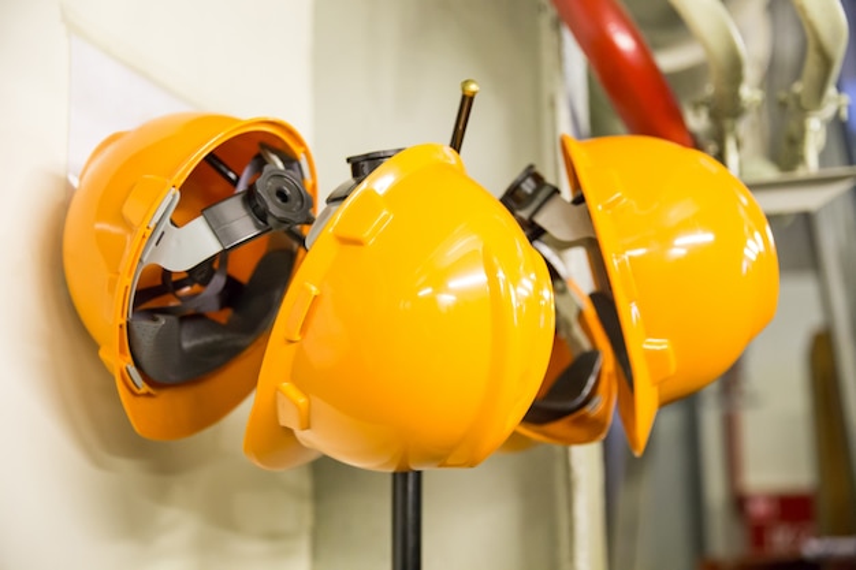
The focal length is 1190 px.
The depth of the hard hat shell near 129,231 is 939 mm.
The range from the camera to the orange hard hat near 186,259 is 945 mm.
Measured from the camera, the point at 663,310 sits behind the point at 368,414 by 140 mm.
Looking at the point at 501,490 and the hard hat brim near 624,295, what sits nearer the lens is the hard hat brim near 624,295.
